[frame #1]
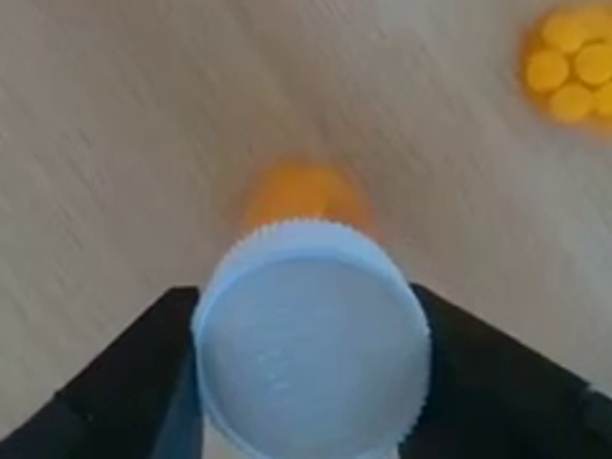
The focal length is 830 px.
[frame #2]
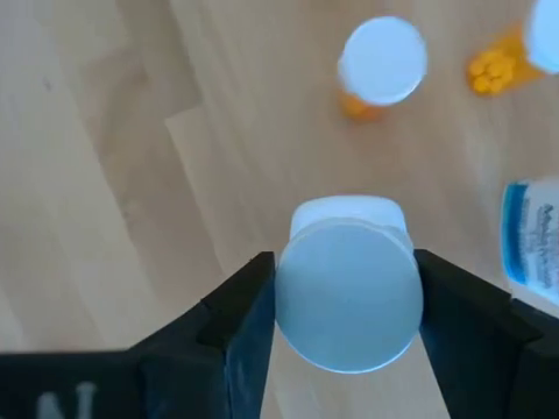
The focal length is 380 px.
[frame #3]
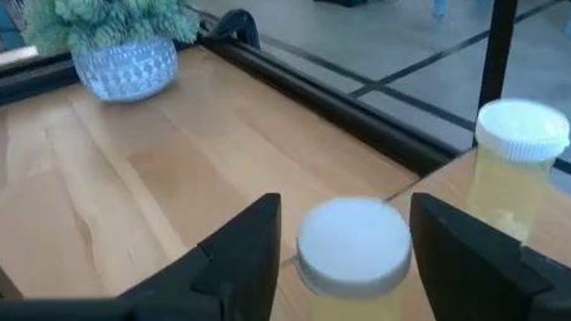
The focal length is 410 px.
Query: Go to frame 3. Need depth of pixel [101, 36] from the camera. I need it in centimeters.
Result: 33.9 centimeters
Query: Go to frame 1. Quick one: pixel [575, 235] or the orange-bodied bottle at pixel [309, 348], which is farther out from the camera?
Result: Pixel [575, 235]
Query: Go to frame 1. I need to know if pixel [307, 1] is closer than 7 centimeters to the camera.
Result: No
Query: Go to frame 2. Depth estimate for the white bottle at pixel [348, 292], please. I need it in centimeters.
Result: 8.4 centimeters
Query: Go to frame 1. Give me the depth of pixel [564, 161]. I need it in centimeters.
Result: 14.1 centimeters
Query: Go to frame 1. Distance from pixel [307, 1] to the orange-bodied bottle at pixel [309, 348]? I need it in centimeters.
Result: 6.5 centimeters
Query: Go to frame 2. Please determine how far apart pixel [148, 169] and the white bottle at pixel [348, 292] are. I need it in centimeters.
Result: 17.9 centimeters
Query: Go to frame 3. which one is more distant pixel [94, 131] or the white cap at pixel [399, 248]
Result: Pixel [94, 131]
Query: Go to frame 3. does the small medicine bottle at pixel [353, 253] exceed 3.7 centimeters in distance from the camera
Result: Yes
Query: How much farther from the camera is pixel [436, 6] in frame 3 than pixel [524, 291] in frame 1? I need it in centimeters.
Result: 290.0 centimeters
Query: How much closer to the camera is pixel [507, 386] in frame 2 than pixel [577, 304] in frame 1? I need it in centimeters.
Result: 8.8 centimeters
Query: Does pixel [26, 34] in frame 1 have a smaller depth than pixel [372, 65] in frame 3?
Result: Yes
